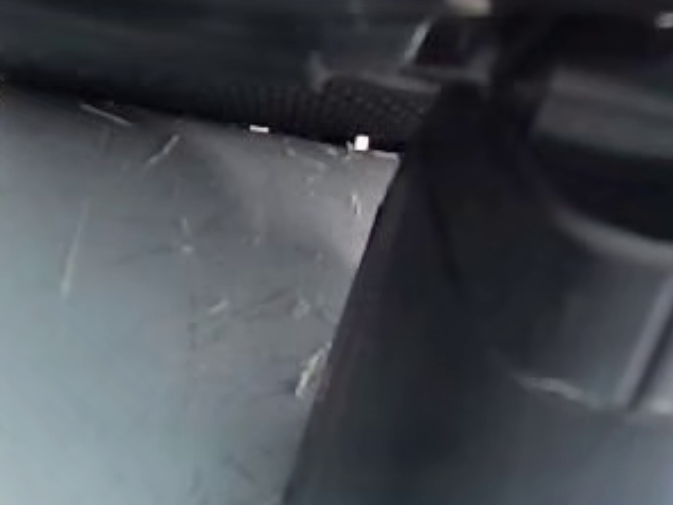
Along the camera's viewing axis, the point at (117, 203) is 8.7 centimeters out.
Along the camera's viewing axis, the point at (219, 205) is 9.0 centimeters out.
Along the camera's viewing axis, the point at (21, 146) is 8.7 centimeters out.
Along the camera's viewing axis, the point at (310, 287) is 8.9 centimeters out.
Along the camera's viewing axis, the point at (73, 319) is 8.3 centimeters out.
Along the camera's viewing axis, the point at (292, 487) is 7.2 centimeters out.
